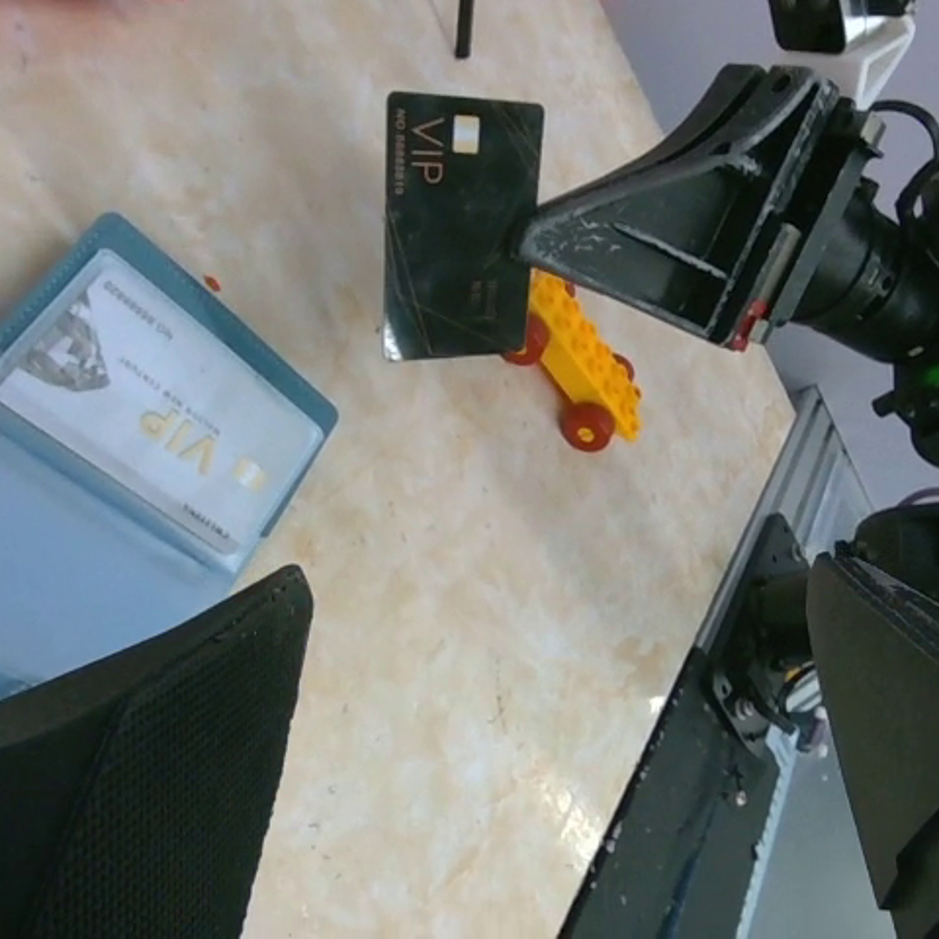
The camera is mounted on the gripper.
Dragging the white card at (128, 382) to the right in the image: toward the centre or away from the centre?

toward the centre

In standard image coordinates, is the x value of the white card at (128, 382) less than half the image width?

yes

